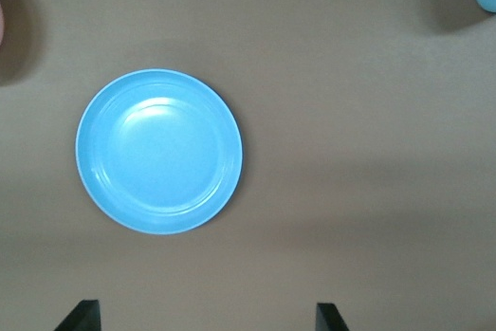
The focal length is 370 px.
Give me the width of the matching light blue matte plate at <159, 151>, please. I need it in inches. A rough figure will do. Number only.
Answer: 8
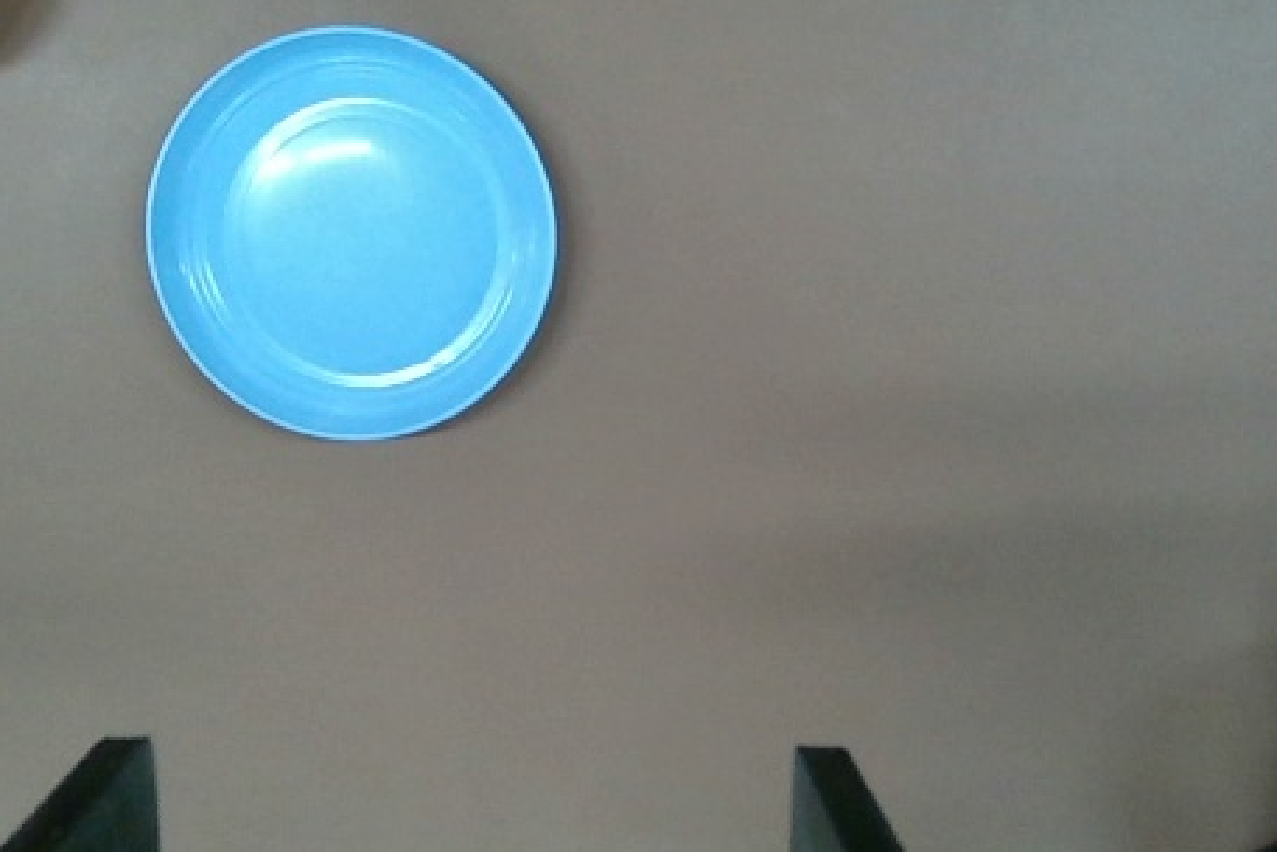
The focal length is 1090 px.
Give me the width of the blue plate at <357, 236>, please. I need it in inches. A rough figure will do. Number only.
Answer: 8
